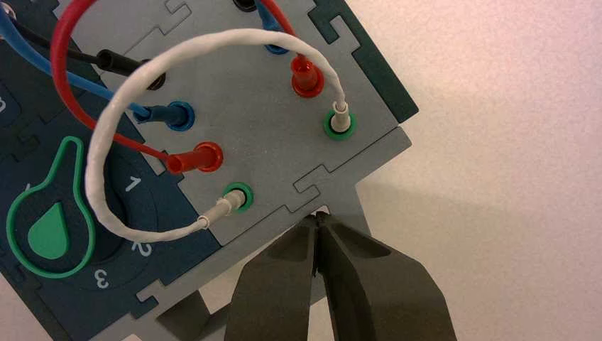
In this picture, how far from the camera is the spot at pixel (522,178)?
20.6 cm
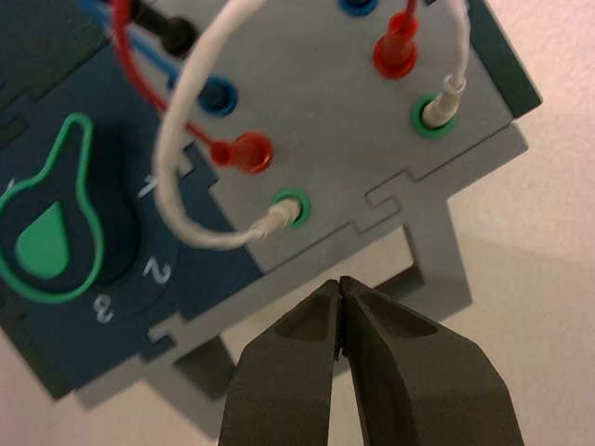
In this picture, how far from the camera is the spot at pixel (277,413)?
6.9 cm
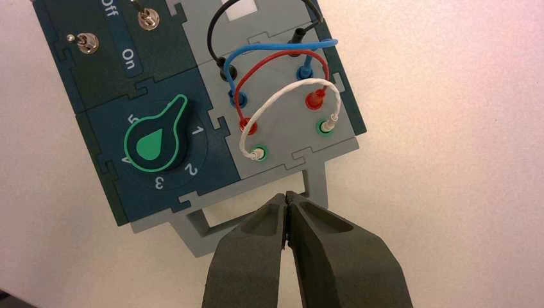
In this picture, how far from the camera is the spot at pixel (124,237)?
31.2 cm
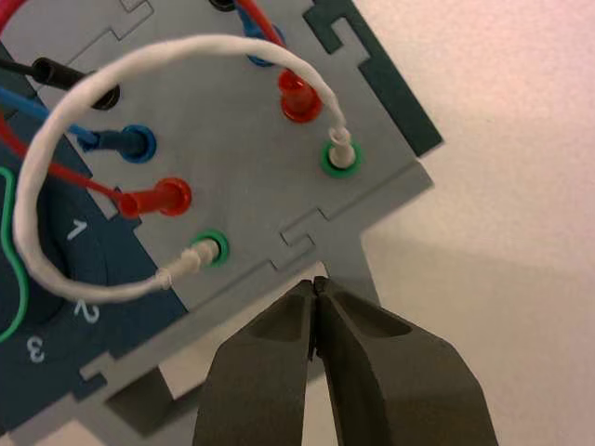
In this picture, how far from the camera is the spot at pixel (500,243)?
21.7 cm
